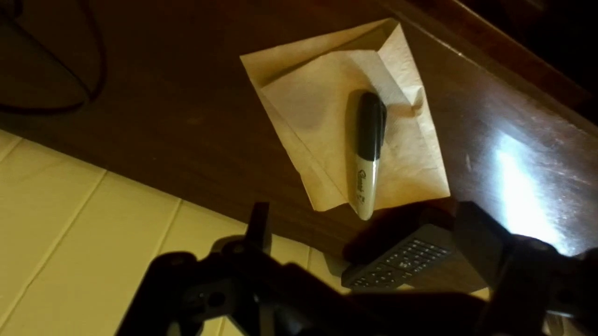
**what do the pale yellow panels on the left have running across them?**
they have thin straight grooves or seams between them.

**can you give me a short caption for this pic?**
a black-capped marker resting on a folded piece of brown paper on a dark wooden surface.

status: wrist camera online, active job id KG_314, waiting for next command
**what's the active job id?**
the active job id is KG_314.

**What distance is there between the napkin @ [303, 102] and the point at [261, 198] in centimeters? Round it. Just the number.**
14

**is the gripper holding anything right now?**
no, it doesn't look like it's holding anything.

